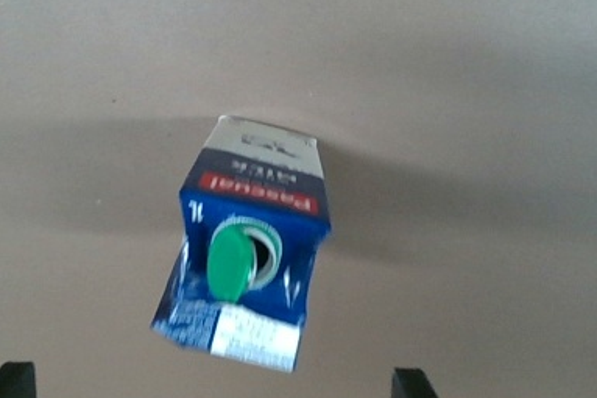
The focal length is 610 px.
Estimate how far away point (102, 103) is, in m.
0.456
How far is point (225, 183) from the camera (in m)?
0.293
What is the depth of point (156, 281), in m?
0.494
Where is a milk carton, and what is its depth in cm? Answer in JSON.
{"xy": [248, 252], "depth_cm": 26.0}
